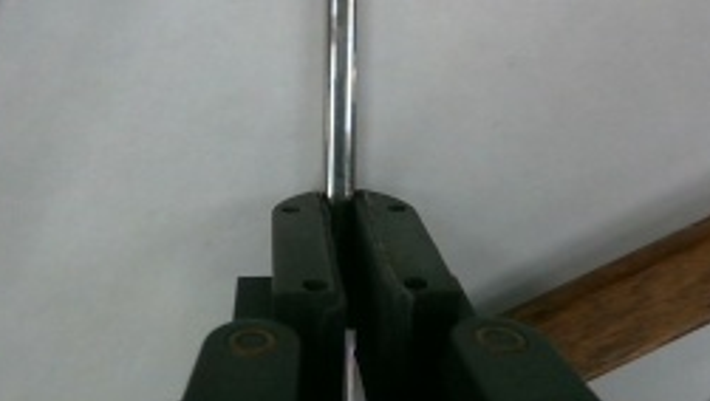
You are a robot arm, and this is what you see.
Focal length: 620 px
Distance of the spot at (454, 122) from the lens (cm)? 10.7 cm
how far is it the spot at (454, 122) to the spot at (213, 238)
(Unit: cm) 4.6 cm
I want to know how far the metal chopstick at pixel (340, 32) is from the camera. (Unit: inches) 4.1 in
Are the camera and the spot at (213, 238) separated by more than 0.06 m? yes
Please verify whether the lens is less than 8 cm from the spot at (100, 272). no
